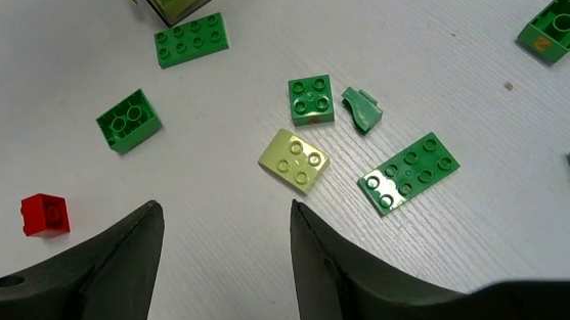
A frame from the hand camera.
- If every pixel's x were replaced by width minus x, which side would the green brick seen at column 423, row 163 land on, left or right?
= left
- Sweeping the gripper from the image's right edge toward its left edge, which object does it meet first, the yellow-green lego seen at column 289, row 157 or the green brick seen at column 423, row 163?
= the green brick
